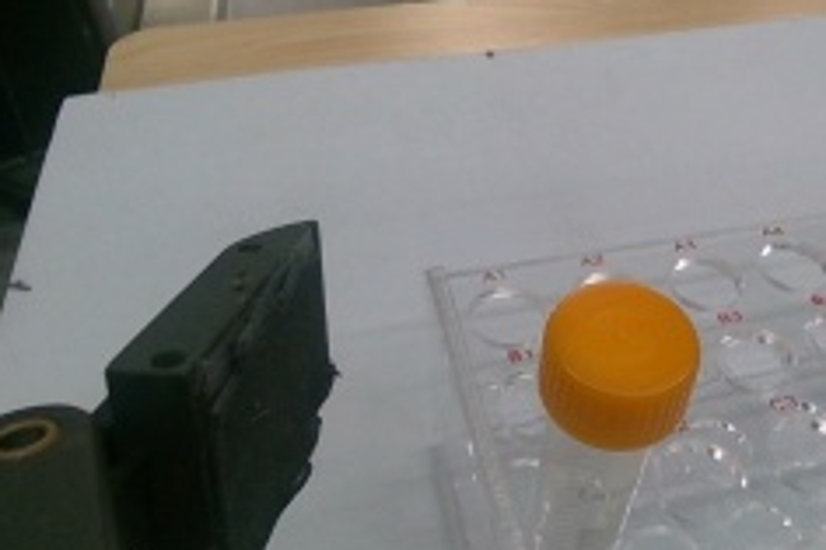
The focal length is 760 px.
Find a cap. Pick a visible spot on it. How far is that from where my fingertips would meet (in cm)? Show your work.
Where the fingertips would meet: pixel (574, 272), depth ≈ 11.2 cm
Cap: pixel (617, 362), depth ≈ 9.7 cm
Ahead = object depth − fingertip depth = 9.7 − 11.2 = -1.5 cm
Right of the fingertips ≈ 0.4 cm
Down from the fingertips ≈ 1.1 cm
Total distance = √(ahead² + right² + down²) = √((-1.5)² + 0.4² + 1.1²) = 1.9 cm
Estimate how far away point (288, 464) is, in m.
0.085
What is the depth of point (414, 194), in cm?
30.7
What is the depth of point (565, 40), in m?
0.442
